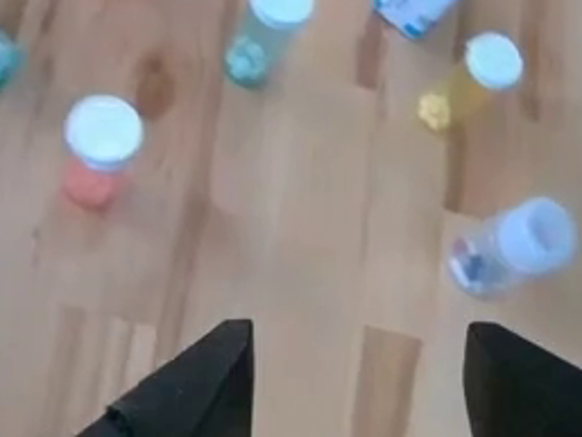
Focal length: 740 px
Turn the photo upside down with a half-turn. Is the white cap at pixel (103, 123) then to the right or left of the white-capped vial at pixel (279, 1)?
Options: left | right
right
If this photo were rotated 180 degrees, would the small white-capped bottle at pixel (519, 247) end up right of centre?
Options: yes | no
no
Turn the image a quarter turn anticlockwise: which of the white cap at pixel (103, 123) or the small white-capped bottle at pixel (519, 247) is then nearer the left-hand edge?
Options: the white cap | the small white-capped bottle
the white cap
